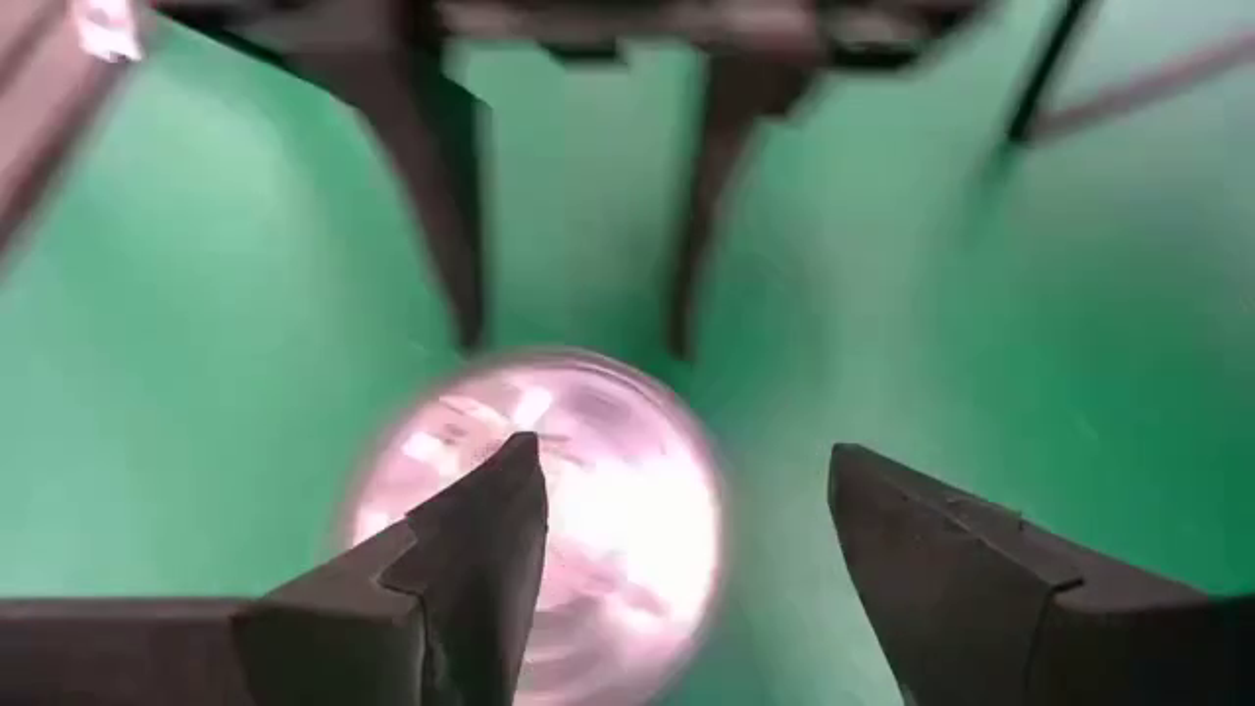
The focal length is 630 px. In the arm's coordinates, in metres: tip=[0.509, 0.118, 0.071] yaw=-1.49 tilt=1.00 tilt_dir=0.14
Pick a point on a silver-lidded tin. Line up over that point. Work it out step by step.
Silver-lidded tin: pixel (630, 581)
Where the gripper would land: (698, 562)
Offset right in the picture ≈ -0.015 m
Offset up in the picture ≈ -0.004 m
Picture right, in the arm's axes = (cos(yaw), sin(yaw)) = (cos(-1.49), sin(-1.49)) = (0.081, -0.997)
Picture up, in the arm's axes = (-sin(yaw), cos(yaw)) = (0.997, 0.081)
Move = offset right × picture right + offset up × picture up = -0.015 × (0.081, -0.997) + (-0.004) × (0.997, 0.081) = (-0.005, 0.015) m
Target = tip + move = (0.509, 0.118) + (-0.005, 0.015) = (0.504, 0.133) m
Length of the move = √((-0.005)² + 0.015²) = 0.016 m
Lined up before moving (within 0.02 m)? 0.016 < 0.02, so yes
